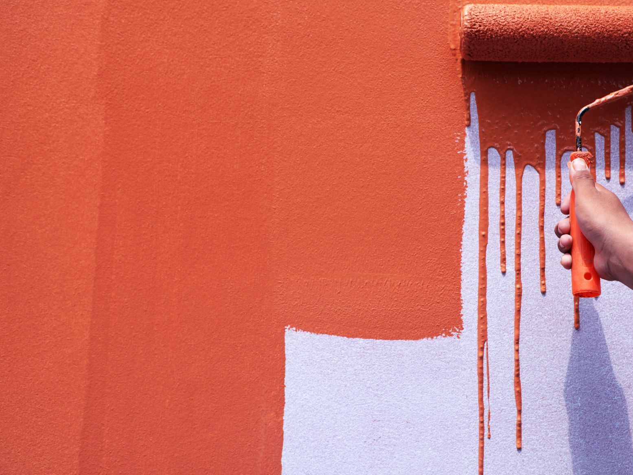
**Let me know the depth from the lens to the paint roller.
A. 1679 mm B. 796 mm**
B. 796 mm

